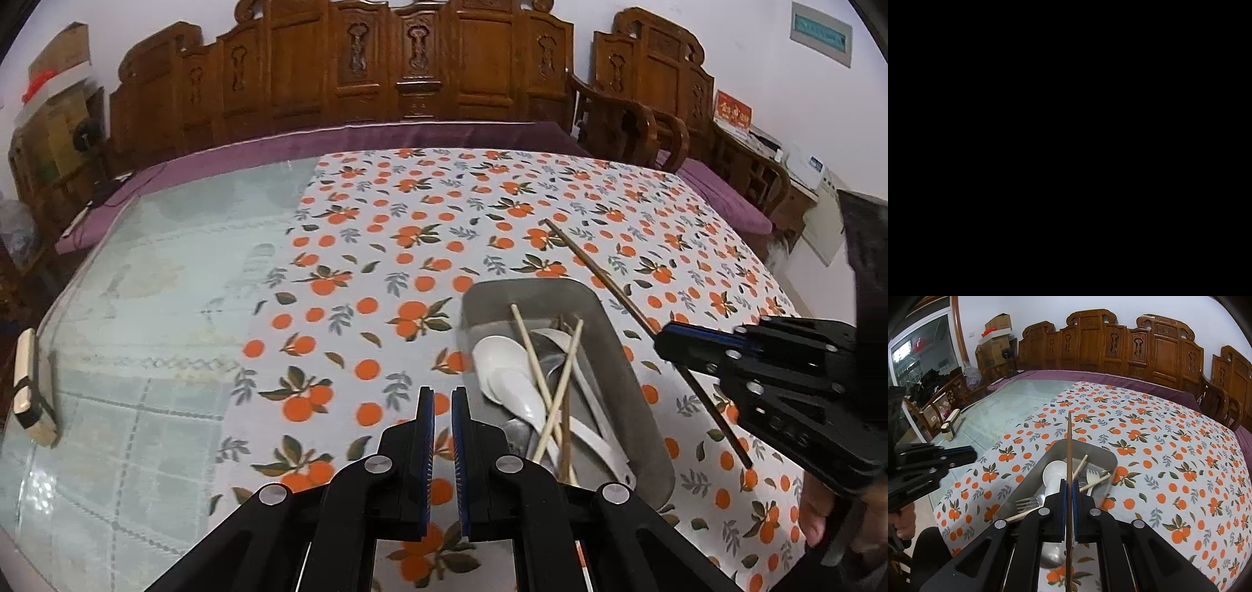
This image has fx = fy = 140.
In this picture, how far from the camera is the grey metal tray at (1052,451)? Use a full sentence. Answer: The grey metal tray at (1052,451) appears at a camera distance of 0.26 m.
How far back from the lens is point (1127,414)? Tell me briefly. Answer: The depth at point (1127,414) is 0.41 m.
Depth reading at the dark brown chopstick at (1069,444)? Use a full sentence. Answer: The dark brown chopstick at (1069,444) lies at roughly 0.16 m from the camera.
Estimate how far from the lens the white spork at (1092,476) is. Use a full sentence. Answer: The camera is separated from the white spork at (1092,476) by 0.24 m.
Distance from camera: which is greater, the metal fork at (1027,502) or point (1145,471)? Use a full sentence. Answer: Between point (1145,471) and the metal fork at (1027,502), the one that lies farther from the camera is point (1145,471).
